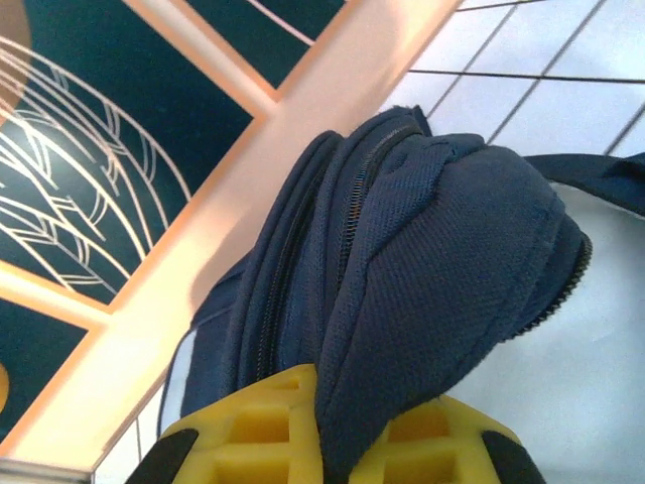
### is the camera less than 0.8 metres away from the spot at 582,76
Yes.

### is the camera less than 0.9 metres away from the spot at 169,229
Yes.

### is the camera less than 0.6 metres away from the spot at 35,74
Yes.

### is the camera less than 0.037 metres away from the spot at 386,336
No.

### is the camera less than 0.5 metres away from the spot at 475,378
Yes.

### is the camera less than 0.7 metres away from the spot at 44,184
Yes.

